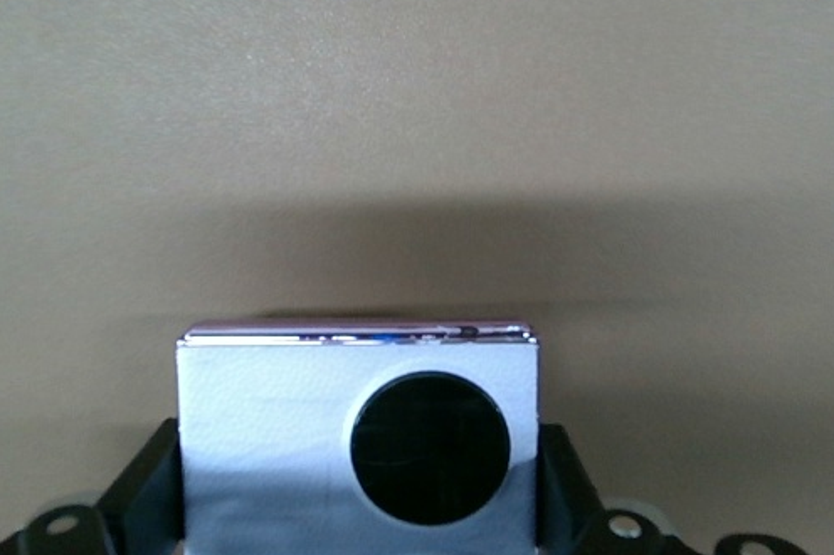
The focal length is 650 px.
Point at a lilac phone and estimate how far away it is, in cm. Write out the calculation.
Pixel: (357, 451)
Edge pixels: (184, 456), (535, 456)
Span in the image = 535 − 184 = 351 px
Physical span ≈ 7.2 cm
Depth = focal length × physical span / span in the image = 650 × 7.2 / 351 = 13.3 cm
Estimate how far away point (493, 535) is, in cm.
13.1
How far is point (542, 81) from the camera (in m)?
0.166
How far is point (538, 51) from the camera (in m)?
0.165
